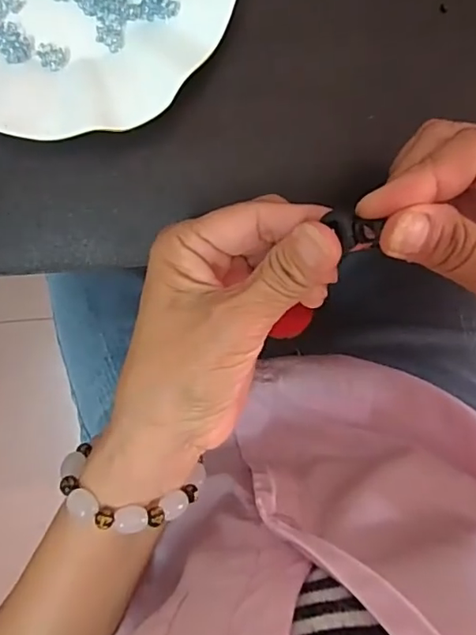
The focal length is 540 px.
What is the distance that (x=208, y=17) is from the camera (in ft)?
0.81

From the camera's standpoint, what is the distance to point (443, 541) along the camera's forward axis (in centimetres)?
26.4

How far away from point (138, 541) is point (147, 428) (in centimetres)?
7.7

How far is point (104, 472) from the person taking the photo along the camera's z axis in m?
0.23

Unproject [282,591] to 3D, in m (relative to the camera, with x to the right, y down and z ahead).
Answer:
(0.016, 0.102, 0.228)

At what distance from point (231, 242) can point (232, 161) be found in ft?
0.27

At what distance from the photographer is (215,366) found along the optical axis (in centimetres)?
20.4

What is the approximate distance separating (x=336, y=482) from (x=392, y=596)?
0.10 meters

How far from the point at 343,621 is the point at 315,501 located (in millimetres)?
80

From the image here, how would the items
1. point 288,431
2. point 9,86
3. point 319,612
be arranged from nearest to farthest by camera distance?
point 319,612, point 9,86, point 288,431

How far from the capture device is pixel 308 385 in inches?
14.53

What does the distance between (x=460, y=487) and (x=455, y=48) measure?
0.24 meters

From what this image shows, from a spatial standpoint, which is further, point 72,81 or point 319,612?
point 72,81

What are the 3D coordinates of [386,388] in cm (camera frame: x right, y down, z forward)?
(9.5, 4.2, 37.0)

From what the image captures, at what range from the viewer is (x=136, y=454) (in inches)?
8.74

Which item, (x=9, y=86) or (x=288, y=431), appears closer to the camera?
(x=9, y=86)

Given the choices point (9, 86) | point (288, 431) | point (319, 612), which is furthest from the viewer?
point (288, 431)

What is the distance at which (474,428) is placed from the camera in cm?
35.8

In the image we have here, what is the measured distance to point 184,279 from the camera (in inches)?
8.60

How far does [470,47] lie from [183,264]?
0.642 ft

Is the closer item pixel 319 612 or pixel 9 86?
pixel 319 612

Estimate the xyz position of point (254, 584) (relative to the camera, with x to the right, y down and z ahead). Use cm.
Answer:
(0.5, 10.5, 23.8)

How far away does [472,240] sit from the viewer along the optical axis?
18.9cm
